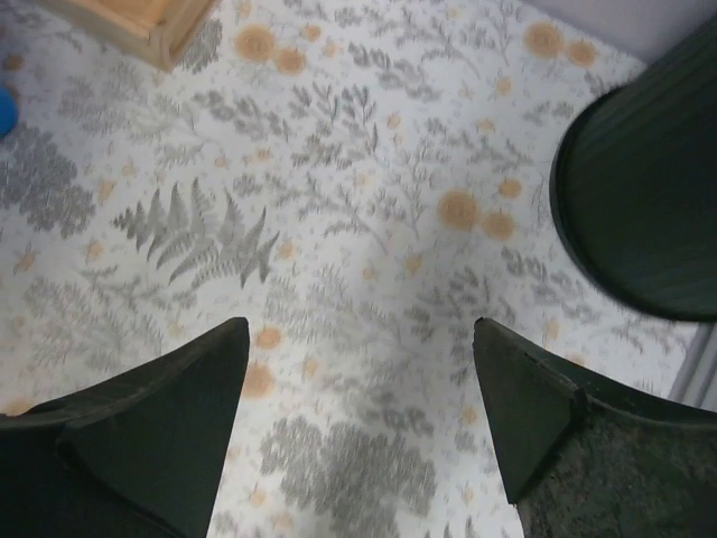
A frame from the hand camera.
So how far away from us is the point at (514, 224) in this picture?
411 millimetres, roughly.
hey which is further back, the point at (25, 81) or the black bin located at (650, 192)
The point at (25, 81) is further away.
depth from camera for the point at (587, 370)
Approximately 96 millimetres.
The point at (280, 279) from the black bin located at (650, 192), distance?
About 298 millimetres.
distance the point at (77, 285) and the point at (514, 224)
Best guess: 407 millimetres.
